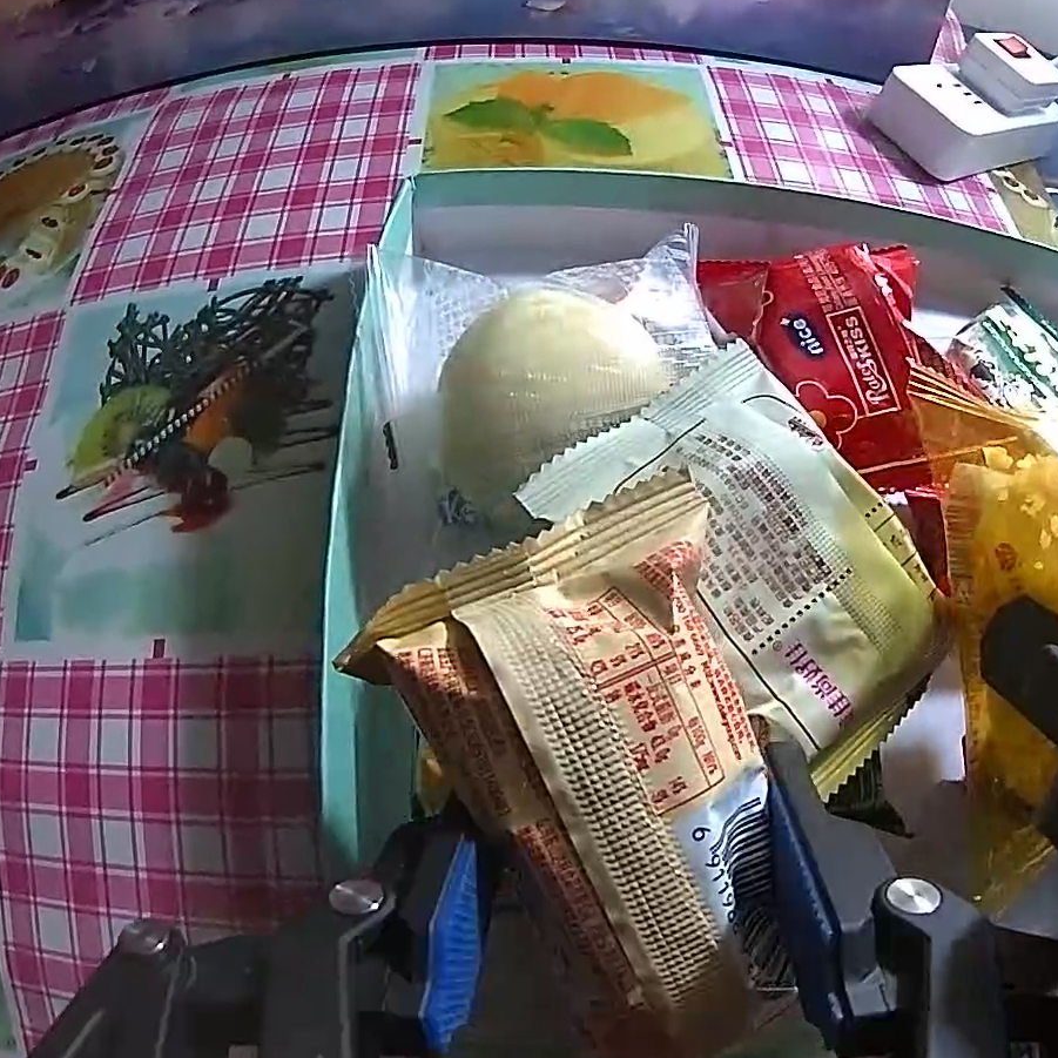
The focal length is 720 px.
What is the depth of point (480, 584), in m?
0.108
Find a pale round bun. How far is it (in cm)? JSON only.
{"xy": [547, 366], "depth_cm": 14.9}
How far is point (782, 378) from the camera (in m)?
0.161
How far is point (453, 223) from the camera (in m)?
0.191
